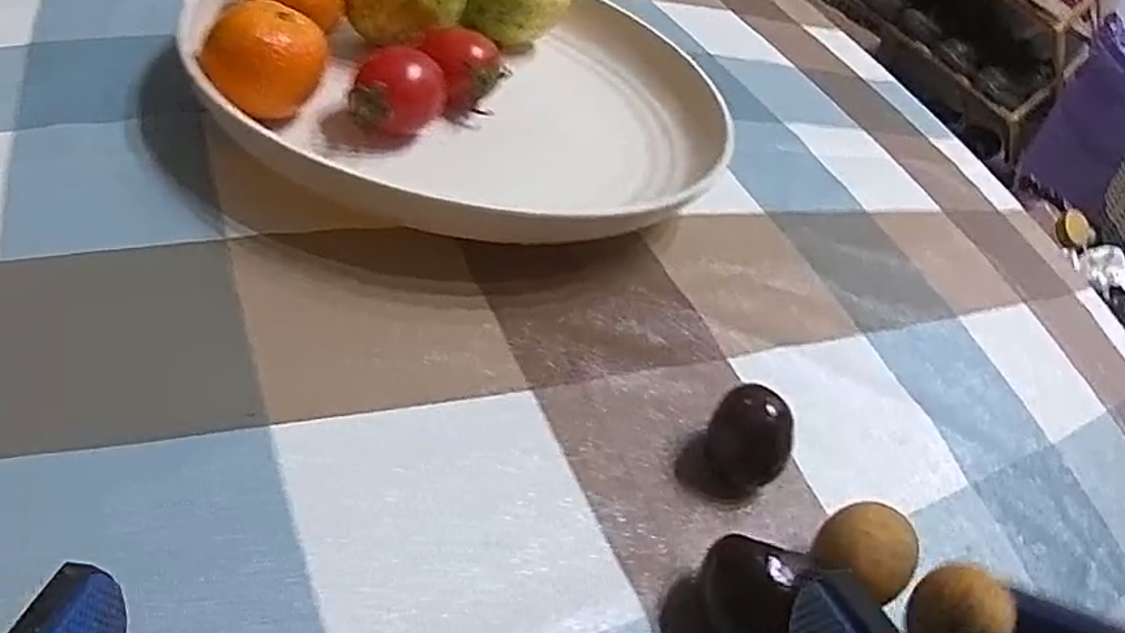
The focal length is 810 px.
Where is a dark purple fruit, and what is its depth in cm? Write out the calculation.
Location: (749, 436)
Edge pixels: (718, 477), (781, 398)
Apparent size = sqrt((781 - 718)**2 + (477 - 398)**2) = 101 px
Physical size ~ 2.5 cm
Distance = focal length * physical size / apparent size = 810 * 2.5 / 101 = 20.0 cm
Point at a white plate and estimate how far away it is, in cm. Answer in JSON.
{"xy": [604, 131], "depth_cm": 29.5}
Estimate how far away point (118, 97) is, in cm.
25.3
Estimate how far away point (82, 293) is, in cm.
19.1
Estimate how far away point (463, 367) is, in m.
0.203
